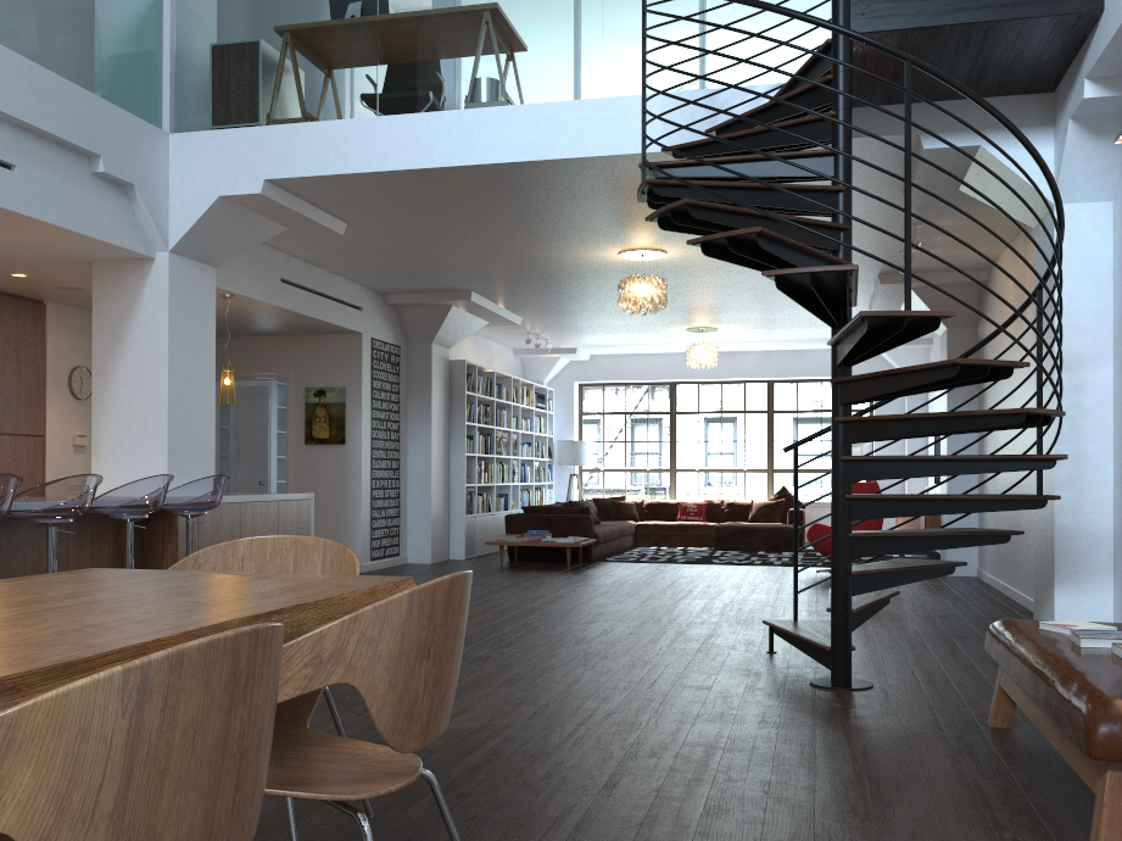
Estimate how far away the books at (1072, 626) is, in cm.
394.3
